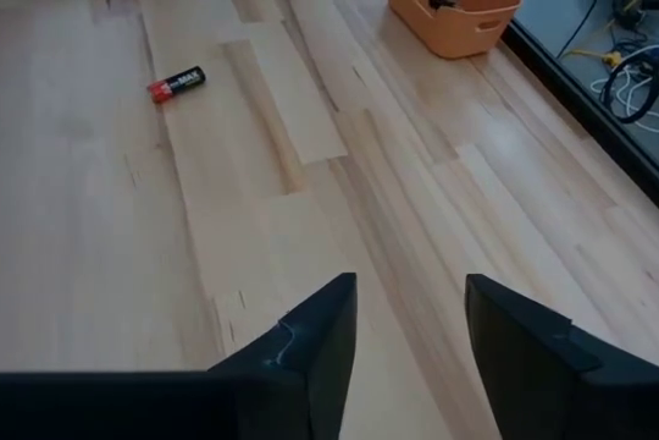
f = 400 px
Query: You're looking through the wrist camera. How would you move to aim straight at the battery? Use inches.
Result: Left: 6.7 inches, up: 2.1 inches.
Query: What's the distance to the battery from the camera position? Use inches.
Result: Roughly 13.5 inches.
